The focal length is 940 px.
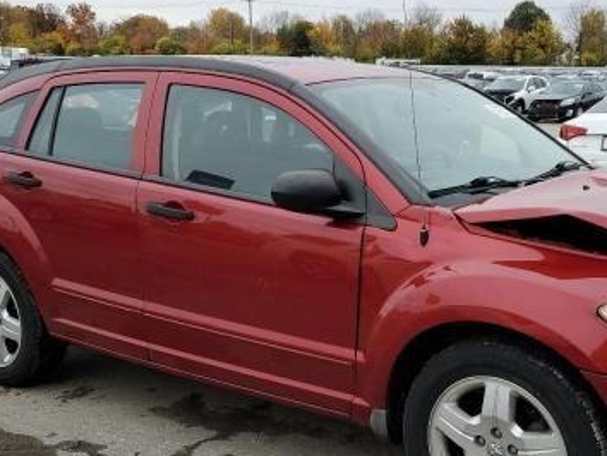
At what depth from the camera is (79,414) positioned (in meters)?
4.67

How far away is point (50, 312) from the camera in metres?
4.70

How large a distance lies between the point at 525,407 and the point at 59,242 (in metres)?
2.47

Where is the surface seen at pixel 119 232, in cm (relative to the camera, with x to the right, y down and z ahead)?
(-81, 2, 427)

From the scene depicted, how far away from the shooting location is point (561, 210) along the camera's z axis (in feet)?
10.0

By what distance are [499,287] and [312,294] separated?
32.4 inches

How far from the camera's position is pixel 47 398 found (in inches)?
193

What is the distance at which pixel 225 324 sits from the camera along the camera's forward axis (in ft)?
12.8

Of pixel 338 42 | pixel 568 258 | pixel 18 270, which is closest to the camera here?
pixel 568 258

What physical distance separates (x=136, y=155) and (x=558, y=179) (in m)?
1.85

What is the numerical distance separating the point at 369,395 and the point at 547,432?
0.72 m

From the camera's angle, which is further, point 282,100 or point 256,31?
point 256,31

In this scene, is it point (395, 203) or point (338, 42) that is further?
point (338, 42)

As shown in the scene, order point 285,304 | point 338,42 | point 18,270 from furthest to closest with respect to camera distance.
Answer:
point 338,42 → point 18,270 → point 285,304

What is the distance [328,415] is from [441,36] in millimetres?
78542

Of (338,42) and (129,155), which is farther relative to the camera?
(338,42)

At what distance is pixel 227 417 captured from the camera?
4.58 m

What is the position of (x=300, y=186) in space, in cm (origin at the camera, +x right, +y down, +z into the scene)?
(-1, -15, 343)

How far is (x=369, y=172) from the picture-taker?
11.6 ft

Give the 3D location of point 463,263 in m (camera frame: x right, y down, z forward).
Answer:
(0.55, 0.12, 3.19)

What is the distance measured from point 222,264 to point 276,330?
1.21 ft

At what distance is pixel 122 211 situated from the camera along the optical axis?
425cm

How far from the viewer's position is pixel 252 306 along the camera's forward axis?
380cm
